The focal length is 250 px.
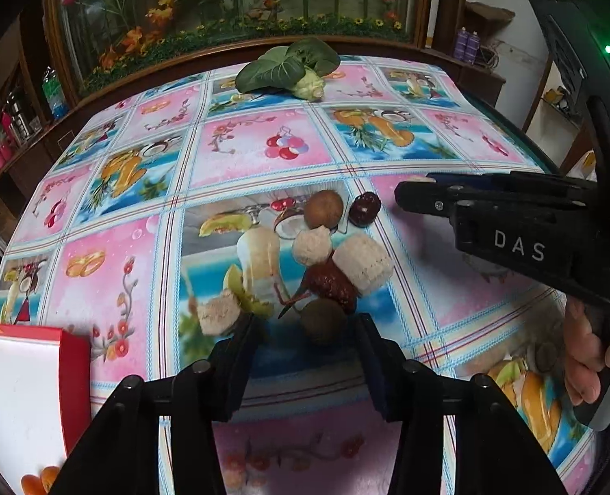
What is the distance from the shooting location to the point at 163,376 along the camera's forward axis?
0.11 meters

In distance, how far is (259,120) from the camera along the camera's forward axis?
0.25m

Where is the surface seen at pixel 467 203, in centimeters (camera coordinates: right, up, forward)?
(5.8, 1.6, 7.5)

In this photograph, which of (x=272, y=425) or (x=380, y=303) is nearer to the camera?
(x=272, y=425)

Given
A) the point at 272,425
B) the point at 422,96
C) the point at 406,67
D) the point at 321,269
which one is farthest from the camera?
the point at 406,67

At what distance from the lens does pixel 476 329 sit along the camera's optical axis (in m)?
0.12

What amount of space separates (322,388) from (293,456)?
3.8cm

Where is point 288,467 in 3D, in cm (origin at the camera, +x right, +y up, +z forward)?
(-0.8, -10.1, 8.1)

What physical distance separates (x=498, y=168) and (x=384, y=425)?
0.934 ft

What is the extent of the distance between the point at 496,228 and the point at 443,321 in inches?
3.19

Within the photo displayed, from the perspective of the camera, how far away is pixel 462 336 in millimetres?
116

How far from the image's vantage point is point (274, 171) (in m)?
0.20

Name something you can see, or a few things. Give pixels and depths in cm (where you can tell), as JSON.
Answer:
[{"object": "reddish date", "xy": [330, 282], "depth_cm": 12.3}, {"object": "red tray", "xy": [72, 368]}, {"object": "dark red date", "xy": [363, 208], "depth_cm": 15.1}, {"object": "leafy green vegetable", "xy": [287, 70], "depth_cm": 25.5}, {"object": "round brown fruit", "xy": [322, 321], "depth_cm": 10.9}]

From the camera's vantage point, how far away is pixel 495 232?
6.1 cm

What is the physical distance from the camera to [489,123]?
29.7 centimetres

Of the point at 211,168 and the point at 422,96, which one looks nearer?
the point at 211,168

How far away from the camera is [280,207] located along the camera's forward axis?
17.0 cm

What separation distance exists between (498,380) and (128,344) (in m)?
0.22
